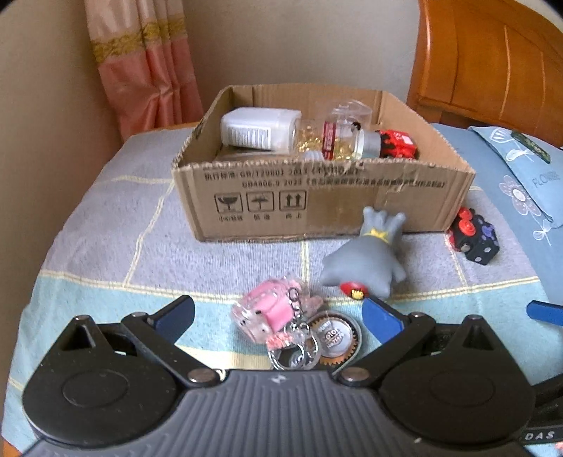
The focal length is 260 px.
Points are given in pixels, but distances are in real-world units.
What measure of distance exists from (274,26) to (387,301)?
0.86m

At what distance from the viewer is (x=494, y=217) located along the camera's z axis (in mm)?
253

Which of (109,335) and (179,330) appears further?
(179,330)

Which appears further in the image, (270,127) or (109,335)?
(270,127)

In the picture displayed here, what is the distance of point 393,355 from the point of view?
0.221 ft

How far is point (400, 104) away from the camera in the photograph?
12.00 inches

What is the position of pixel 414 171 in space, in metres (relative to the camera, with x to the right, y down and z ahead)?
(0.105, -0.050, 0.179)

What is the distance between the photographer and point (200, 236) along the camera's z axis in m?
0.22

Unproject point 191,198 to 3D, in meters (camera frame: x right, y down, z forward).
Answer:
(-0.066, -0.029, 0.193)

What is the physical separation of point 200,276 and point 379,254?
0.460 feet

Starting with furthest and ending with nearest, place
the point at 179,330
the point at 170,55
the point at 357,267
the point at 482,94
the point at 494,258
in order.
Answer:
the point at 482,94 → the point at 170,55 → the point at 494,258 → the point at 357,267 → the point at 179,330

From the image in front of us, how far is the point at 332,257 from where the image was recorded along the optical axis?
0.18 m

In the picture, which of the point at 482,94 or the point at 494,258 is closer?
the point at 494,258

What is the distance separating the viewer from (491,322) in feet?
0.54

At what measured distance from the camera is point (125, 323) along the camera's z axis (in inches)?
3.30

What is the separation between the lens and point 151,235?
0.23 meters

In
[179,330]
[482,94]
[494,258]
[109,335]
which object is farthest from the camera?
[482,94]

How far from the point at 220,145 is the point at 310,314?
8.92 inches

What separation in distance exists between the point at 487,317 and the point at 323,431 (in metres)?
0.22

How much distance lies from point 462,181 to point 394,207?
0.07m

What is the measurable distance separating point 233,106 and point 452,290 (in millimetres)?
373

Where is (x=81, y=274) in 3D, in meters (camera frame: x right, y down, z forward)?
(-0.192, 0.036, 0.201)

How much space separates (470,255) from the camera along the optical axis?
20.6 centimetres
